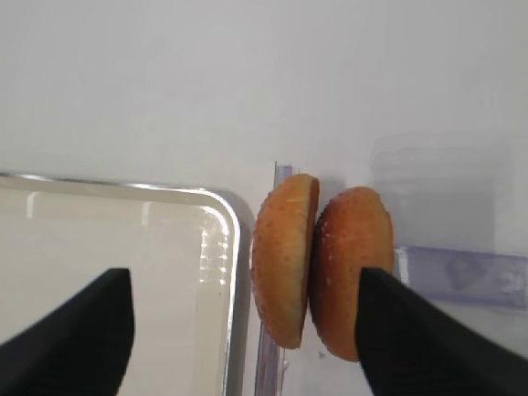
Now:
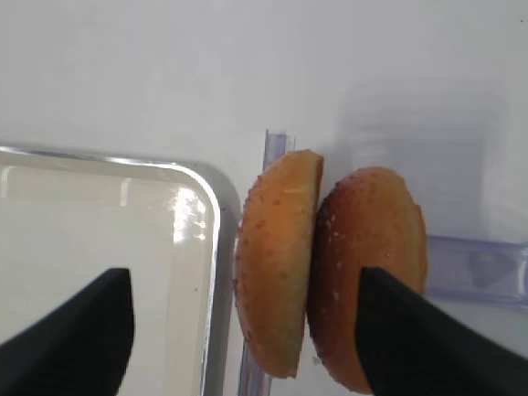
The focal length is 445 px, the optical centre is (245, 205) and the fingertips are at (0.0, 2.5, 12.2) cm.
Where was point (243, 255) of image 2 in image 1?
[257, 248]
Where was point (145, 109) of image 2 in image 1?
[177, 147]
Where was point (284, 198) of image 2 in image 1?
[286, 205]
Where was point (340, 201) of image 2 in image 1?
[331, 211]
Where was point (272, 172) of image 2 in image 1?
[278, 188]
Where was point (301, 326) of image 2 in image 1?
[302, 304]
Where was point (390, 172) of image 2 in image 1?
[369, 190]
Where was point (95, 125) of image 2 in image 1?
[134, 160]
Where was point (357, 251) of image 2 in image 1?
[343, 245]
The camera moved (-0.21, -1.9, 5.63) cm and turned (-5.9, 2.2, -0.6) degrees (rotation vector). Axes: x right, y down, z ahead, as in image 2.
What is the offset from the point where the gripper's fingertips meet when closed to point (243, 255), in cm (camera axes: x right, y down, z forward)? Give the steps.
Same point in image 1: (257, 248)
Lens distortion: small
With the camera's turn undone = (257, 248) rotated by (5.9, -2.2, 0.6) degrees = (240, 202)
Shift in y = 202 - 255 = -53 px
Pixels from centre = 202 - 205 = -3 px
Depth = (focal length × move down - pixels from centre × move ahead) / shift = (445 × (-1.9) - (-3) × 5.63) / (-53) = (-845.5 - (-16.89)) / (-53) = -828.61 / (-53) = 15.6 cm
Right of the camera = (x - centre x) × depth / focal length = (243 - 245) × 15.6 / 445 = -0.1 cm
Down from the camera = (y - centre y) × depth / focal length = (255 - 205) × 15.6 / 445 = 1.8 cm
Offset = (right, down, depth) - fingertips = (-0.1, 1.8, 15.6) - (0.0, 2.5, 12.2) = (-0.1, -0.7, 3.4) cm
If I closed now, would that point be between the fingertips? no
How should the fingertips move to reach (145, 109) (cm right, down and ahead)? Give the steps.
Same point in image 1: (177, 147)
Lens distortion: small, but the point shifts too little to triangulate reliably
Depth ≈ 26.0 cm
Right of the camera = (x - centre x) × depth / focal length = (145 - 245) × 26.0 / 445 = -5.8 cm
Down from the camera = (y - centre y) × depth / focal length = (109 - 205) × 26.0 / 445 = -5.6 cm
Offset = (right, down, depth) - fingertips = (-5.8, -5.6, 26.0) - (0.0, 2.5, 12.2) = (-5.8, -8.1, 13.8) cm
If I closed now, would that point be between the fingertips? no
